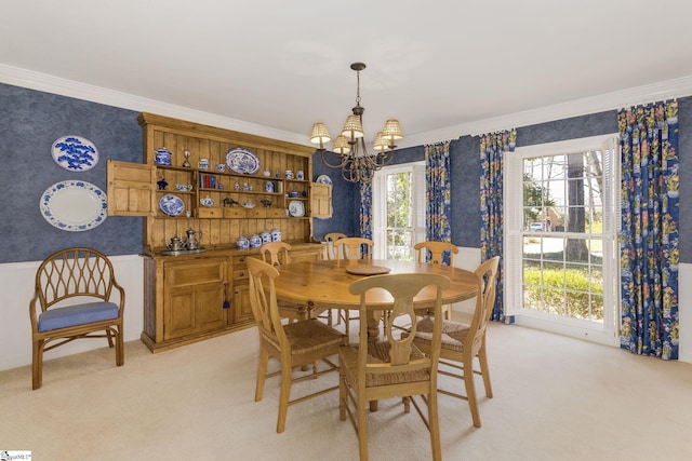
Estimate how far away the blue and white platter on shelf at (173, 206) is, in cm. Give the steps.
Endpoints: (159, 205), (185, 205)
Real size ≈ 30.1 cm
Apparent size = 185 − 159 = 26 px
Focal length ≈ 320 px
Distance from the camera = focal length × real size / apparent size = 320 × 30.1 / 26 = 370.5 cm
